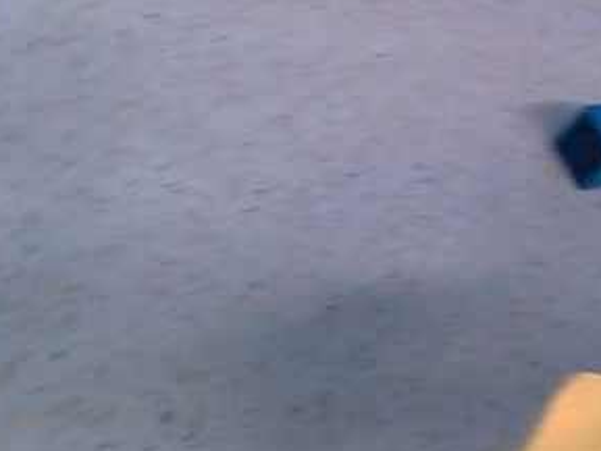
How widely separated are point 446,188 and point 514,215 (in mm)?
37

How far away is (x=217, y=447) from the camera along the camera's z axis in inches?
10.62

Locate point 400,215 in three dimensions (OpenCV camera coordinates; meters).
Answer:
(0.044, -0.004, 0.357)

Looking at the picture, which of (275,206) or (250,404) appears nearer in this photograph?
(250,404)

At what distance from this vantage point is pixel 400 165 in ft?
1.23

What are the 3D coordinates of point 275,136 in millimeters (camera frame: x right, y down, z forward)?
(-9, -38, 359)

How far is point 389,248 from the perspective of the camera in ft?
1.13

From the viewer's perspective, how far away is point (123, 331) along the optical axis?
11.19 inches

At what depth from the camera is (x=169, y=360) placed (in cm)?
28.3

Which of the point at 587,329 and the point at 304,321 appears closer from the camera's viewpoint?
the point at 304,321

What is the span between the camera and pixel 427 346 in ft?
1.05

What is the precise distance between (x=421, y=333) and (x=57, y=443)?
0.461ft

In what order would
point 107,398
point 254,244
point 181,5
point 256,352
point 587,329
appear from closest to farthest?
point 107,398 < point 256,352 < point 254,244 < point 587,329 < point 181,5

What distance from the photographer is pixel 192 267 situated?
0.31 meters

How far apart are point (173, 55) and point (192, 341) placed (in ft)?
0.45

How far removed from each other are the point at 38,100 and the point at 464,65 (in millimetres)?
217

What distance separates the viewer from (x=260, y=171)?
0.34 meters

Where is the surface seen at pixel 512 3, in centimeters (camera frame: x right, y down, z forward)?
(12.9, -13.5, 48.8)

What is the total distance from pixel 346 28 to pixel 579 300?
0.18m

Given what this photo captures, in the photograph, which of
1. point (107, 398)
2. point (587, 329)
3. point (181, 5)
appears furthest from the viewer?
point (181, 5)

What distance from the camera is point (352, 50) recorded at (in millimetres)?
409

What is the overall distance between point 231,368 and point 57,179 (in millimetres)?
93

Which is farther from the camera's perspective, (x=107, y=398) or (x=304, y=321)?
(x=304, y=321)
